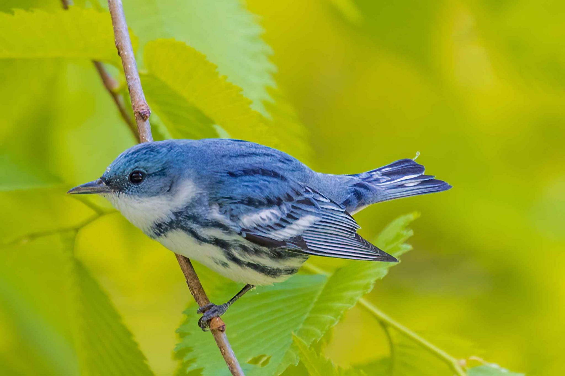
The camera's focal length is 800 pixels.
> camera to the blue bird distance pls
Roughly is fine.
228 mm.
> Quick one: depth of the spot at pixel x=480, y=195? Roughly is fine.
308 mm.
> The spot at pixel x=480, y=316 or the spot at pixel x=85, y=52: which one is farther away from the camera?
The spot at pixel x=480, y=316.
> what is distance of the spot at pixel x=551, y=294 to the camera
Roughly is fine.
302 mm.
